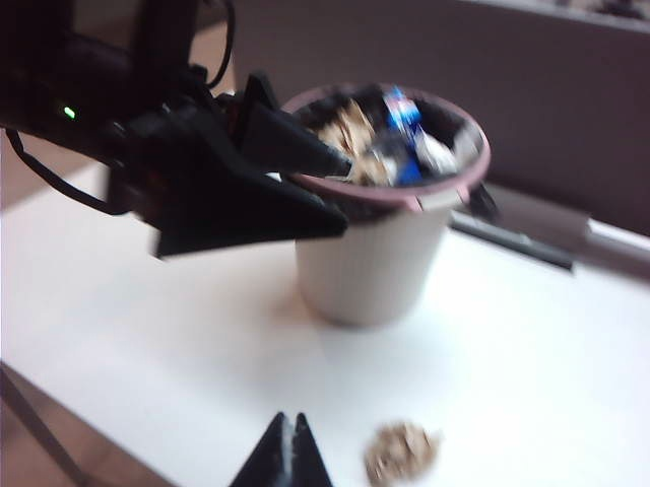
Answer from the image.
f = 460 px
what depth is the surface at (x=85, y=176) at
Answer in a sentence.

Seen from the camera, the surface at (x=85, y=176) lies at a depth of 900 mm.

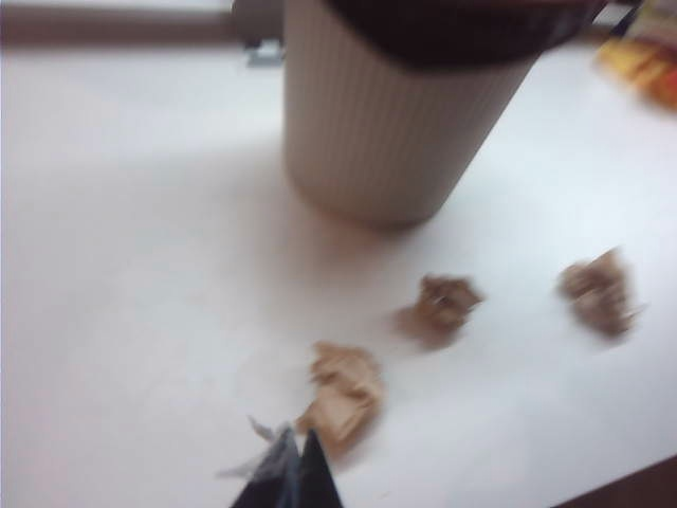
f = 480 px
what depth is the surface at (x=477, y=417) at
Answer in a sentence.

Seen from the camera, the surface at (x=477, y=417) lies at a depth of 385 mm.

